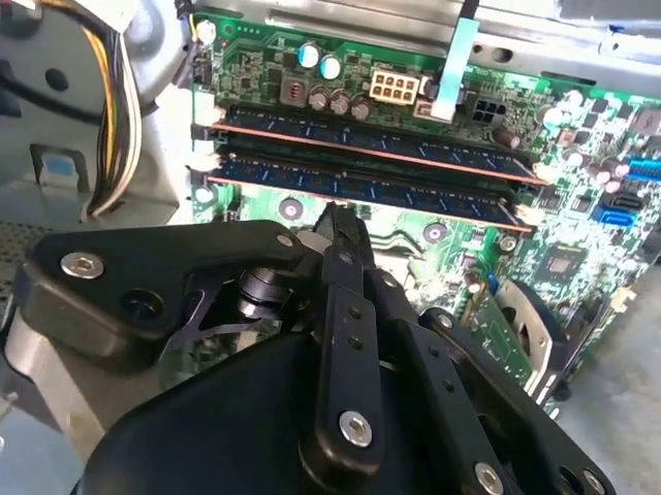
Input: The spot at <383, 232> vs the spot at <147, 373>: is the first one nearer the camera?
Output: nope
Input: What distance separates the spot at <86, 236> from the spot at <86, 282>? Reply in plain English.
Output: distance from the spot at <86, 236> to the spot at <86, 282> is roughly 13mm
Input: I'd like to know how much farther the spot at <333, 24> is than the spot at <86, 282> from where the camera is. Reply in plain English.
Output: Relative to the camera, the spot at <333, 24> is deeper than the spot at <86, 282> by 107mm.
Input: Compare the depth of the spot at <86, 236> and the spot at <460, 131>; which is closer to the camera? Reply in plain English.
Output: Between the spot at <460, 131> and the spot at <86, 236>, the nearer to the camera turns out to be the spot at <86, 236>.
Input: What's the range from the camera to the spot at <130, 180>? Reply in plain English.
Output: The camera is separated from the spot at <130, 180> by 210mm.
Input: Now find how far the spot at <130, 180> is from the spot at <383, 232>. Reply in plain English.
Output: Between the spot at <383, 232> and the spot at <130, 180>, the distance is 134mm.
